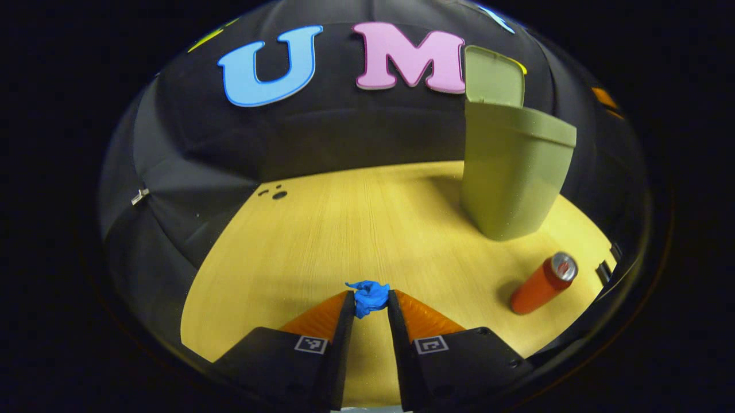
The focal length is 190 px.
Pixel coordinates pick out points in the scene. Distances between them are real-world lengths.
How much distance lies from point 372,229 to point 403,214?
0.084 metres

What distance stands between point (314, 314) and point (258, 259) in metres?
0.291

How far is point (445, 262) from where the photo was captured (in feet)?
0.919

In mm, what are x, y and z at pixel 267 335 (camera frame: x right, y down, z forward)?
(-49, 69, 60)

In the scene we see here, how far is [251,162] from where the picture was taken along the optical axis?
0.500 meters

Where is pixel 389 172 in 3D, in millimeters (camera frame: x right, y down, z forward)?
(67, -145, 587)

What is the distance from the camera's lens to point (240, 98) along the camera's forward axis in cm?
32.1

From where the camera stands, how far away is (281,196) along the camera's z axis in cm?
52.4

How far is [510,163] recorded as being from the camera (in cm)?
21.5

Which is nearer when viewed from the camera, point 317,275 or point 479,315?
point 479,315

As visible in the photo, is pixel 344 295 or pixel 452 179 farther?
pixel 452 179

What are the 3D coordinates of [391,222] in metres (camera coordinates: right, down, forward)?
(0.048, 0.028, 0.382)

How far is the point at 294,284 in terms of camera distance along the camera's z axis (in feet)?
0.875

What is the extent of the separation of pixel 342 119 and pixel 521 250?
0.572 m

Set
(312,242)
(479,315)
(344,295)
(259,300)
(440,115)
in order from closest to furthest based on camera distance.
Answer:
(344,295), (479,315), (259,300), (312,242), (440,115)

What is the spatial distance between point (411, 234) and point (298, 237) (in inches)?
9.18

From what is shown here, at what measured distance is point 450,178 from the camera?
526mm

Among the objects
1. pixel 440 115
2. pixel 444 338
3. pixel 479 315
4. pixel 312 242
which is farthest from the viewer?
pixel 440 115

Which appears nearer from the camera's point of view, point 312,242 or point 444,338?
point 444,338

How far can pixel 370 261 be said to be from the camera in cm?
30.1

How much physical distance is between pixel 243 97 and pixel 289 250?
0.489 m

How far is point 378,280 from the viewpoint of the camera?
0.878 feet

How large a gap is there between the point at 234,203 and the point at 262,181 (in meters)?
0.160
